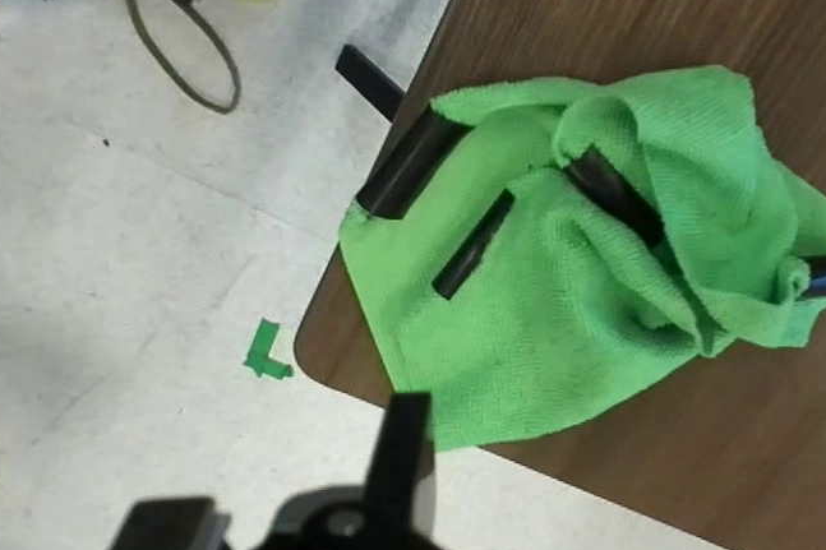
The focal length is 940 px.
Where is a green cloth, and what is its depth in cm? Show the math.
Pixel: (580, 313)
Opposite edges: (364, 309), (782, 164)
Span in pixels = √((782 - 364)² + (309 - 164)²) = 442 px
Real span ≈ 16.9 cm
Distance from the camera = focal length × real span / span in pixels = 940 × 16.9 / 442 = 35.9 cm
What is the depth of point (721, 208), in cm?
33.1
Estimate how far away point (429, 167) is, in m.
0.341
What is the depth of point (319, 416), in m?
1.221
